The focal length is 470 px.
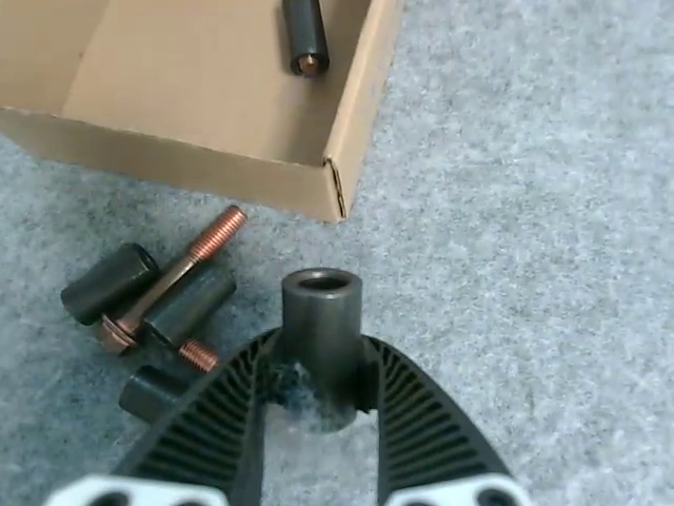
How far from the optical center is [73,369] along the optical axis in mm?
190

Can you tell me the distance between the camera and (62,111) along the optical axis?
22.3 centimetres

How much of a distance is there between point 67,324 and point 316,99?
0.143 m

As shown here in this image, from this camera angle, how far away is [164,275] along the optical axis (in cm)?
19.0

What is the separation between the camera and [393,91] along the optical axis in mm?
218

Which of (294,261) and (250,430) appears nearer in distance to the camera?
(250,430)

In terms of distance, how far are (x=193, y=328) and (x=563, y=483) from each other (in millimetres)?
145

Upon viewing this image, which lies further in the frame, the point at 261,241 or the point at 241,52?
the point at 241,52

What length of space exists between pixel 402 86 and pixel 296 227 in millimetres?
82

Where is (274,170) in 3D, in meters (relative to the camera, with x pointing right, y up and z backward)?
(-0.025, 0.028, -0.162)

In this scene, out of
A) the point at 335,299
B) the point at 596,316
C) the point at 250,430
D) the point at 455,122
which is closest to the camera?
the point at 250,430

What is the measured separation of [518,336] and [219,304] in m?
0.117

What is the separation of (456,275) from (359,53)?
92 mm

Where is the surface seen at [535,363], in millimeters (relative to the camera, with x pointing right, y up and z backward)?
(71, -42, -182)

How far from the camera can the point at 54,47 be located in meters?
0.211

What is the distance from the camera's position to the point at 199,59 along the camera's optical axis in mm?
227

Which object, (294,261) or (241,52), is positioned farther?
(241,52)

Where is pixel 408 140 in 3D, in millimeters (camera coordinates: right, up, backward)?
(26, 50, -211)

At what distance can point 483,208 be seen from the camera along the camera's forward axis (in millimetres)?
200

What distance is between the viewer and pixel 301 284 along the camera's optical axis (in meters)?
0.120

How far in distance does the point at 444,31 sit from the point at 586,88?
0.069 metres

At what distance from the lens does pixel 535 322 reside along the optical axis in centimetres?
18.6

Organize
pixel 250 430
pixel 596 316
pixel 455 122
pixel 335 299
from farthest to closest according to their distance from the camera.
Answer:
pixel 455 122, pixel 596 316, pixel 335 299, pixel 250 430
